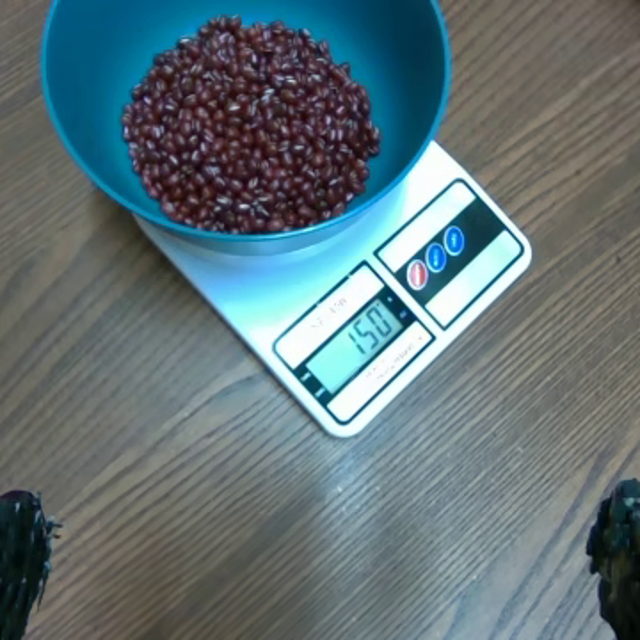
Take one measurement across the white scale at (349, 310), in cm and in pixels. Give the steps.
Actual size ≈ 15.0 cm
Edges: (240, 334), (442, 149)
Apparent size = √((442 - 240)² + (334 - 149)²) = 274 px
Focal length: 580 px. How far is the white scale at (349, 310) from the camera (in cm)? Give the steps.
Depth = focal length × actual size / apparent size = 580 × 15.0 / 274 = 31.8 cm
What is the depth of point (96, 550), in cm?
27.9
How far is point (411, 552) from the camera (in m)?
0.289
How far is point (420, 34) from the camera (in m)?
0.260
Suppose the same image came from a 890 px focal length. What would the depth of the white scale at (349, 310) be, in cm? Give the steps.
Depth = focal length × actual size / apparent size = 890 × 15.0 / 274 = 48.7 cm
